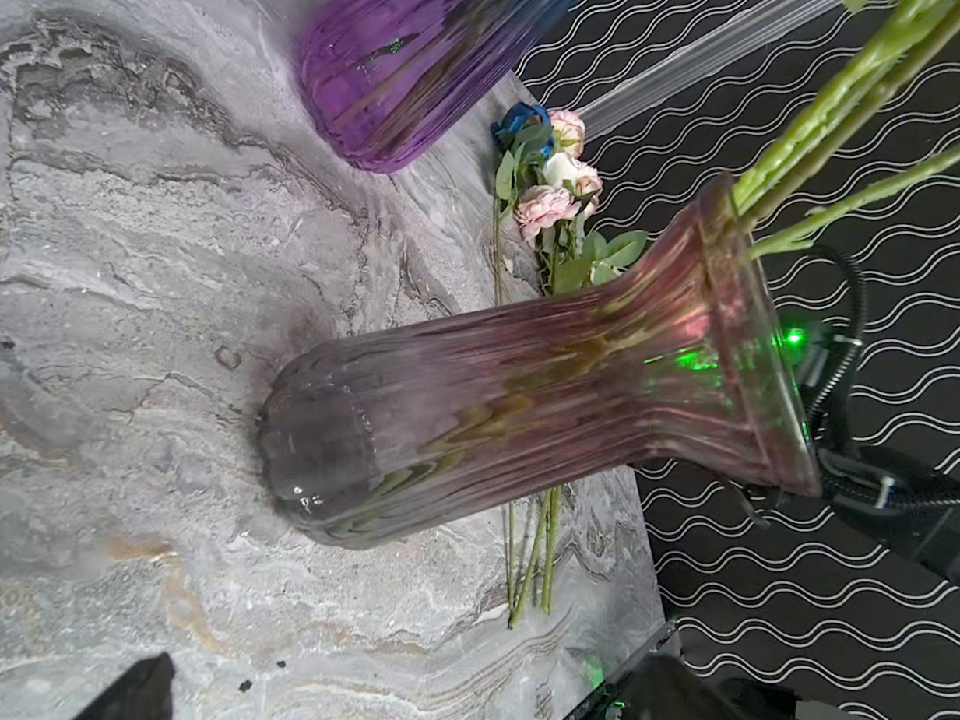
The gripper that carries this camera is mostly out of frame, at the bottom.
gap between jaw tips and the purple vase at (x=419, y=423)? Give it in cm. Number only.
11.9

